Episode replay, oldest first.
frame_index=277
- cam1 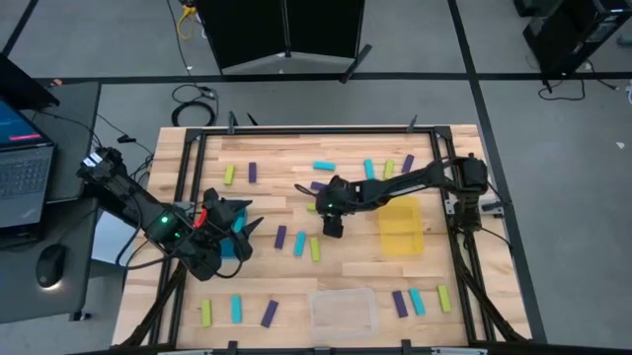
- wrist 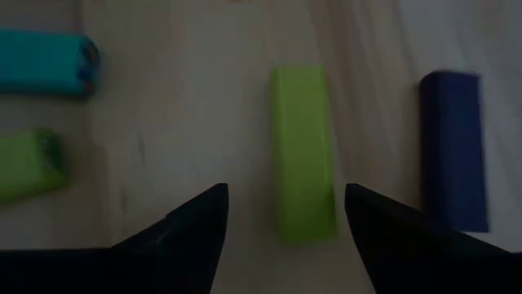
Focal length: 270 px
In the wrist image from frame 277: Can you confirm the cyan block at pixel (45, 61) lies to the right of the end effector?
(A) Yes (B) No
(B) No
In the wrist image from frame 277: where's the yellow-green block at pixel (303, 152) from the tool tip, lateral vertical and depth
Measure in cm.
right: 0.6 centimeters, up: 1.6 centimeters and forward: 0.6 centimeters
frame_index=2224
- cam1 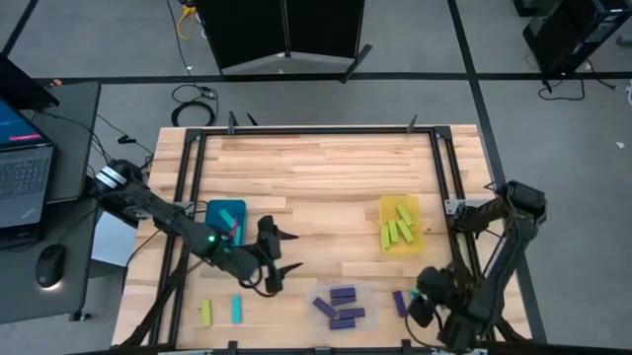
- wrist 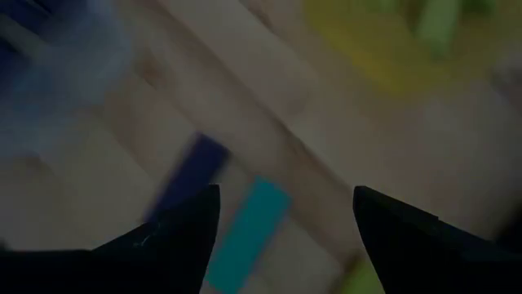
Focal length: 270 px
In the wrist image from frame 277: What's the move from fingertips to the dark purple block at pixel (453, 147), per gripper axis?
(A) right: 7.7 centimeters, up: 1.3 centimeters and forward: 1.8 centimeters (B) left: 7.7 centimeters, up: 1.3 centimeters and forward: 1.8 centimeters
(A) right: 7.7 centimeters, up: 1.3 centimeters and forward: 1.8 centimeters
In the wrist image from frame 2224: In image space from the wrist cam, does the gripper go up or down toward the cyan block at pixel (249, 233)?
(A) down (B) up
(A) down
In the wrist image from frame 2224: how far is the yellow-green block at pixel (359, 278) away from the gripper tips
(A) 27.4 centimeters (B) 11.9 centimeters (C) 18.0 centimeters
(B) 11.9 centimeters
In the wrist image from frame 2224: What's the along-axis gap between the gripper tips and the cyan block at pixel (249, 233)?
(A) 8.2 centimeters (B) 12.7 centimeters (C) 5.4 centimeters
(C) 5.4 centimeters
